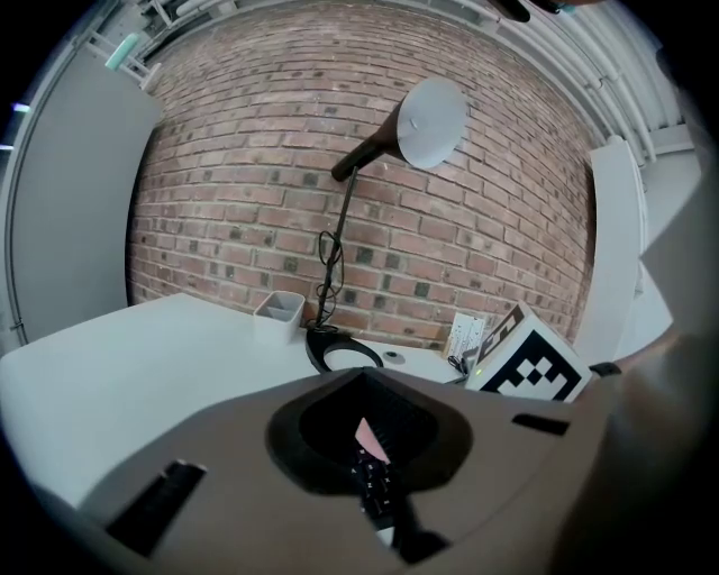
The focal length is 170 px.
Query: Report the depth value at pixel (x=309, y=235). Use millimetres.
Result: around 427 mm
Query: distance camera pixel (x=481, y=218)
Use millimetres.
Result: around 434 mm
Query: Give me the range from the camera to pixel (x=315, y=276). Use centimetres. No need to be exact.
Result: around 45 cm
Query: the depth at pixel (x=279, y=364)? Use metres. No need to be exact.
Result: around 0.29 m
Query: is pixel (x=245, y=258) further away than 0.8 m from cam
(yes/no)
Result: no
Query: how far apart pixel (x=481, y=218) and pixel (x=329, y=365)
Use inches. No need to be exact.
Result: around 23 in
